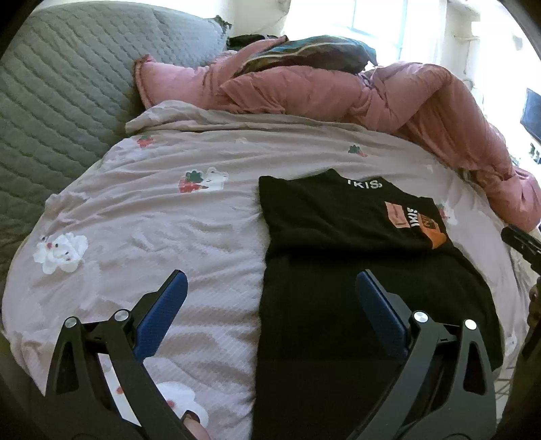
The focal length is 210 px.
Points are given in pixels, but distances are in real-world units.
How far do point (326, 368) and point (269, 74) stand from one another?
676 millimetres

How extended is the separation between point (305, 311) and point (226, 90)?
1.962 ft

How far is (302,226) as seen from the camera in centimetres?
29.0

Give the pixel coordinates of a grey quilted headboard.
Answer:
(61,94)

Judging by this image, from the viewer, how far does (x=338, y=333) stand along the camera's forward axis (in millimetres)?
180

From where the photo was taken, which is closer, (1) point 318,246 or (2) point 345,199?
(1) point 318,246

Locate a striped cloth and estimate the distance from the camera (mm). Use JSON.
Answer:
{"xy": [304, 54], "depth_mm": 546}

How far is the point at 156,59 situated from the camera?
23.52 inches

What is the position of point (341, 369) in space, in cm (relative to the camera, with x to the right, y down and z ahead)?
(6.8, 14.7, 15.2)

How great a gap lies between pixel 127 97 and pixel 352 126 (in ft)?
2.52

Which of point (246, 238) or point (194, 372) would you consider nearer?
point (194, 372)

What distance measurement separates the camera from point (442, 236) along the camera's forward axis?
287mm

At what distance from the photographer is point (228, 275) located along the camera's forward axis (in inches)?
9.19

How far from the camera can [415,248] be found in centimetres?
27.0

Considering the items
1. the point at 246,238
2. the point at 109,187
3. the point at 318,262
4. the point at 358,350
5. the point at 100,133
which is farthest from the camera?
the point at 100,133

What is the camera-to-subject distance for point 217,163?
1.350ft

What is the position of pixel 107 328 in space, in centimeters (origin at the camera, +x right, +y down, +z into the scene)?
(-6.3, 4.3, 5.3)

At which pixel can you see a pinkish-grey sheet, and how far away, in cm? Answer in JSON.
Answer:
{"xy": [168, 216], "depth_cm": 30.3}

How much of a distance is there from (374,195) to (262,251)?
0.26 meters

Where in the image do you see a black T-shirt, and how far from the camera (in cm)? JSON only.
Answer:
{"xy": [338, 244], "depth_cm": 26.5}

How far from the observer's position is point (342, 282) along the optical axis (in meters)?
0.23
